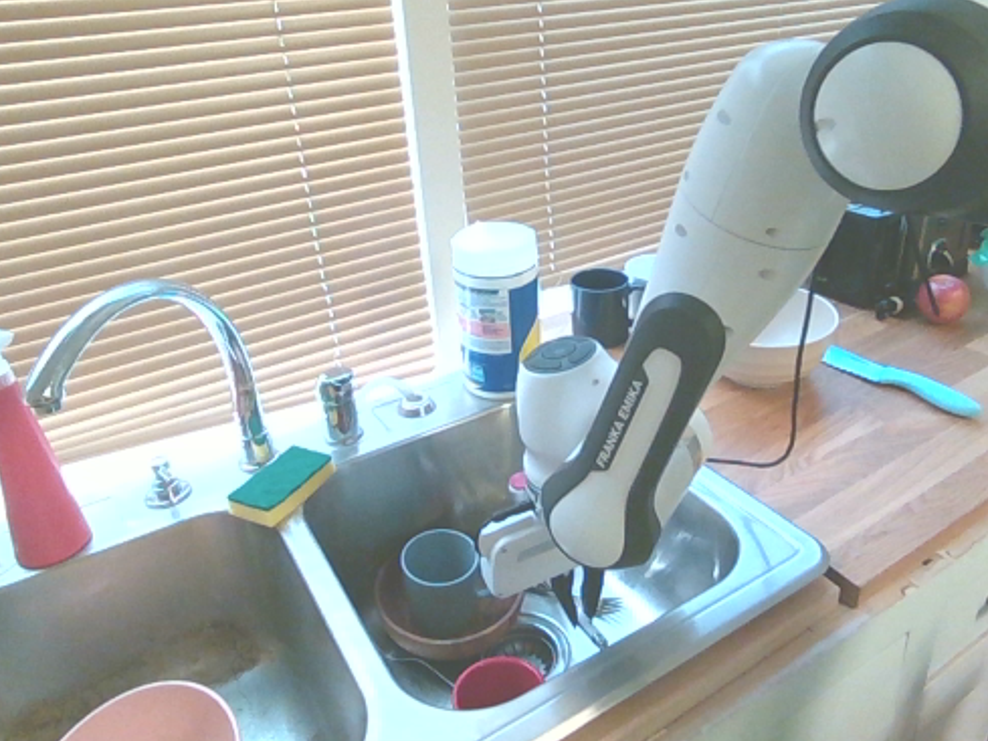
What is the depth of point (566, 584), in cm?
82.9
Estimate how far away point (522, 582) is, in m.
0.79
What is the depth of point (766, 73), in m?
0.49
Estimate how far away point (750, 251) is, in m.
0.52
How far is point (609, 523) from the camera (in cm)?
60.3
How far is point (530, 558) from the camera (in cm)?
78.5
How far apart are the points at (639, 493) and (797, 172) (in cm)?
25.6
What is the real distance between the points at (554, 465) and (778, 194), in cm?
34.7
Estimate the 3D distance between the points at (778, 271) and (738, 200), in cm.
5.9
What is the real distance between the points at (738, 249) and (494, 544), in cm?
39.9
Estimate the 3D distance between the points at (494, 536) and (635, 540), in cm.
20.8
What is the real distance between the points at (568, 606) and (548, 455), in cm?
22.1
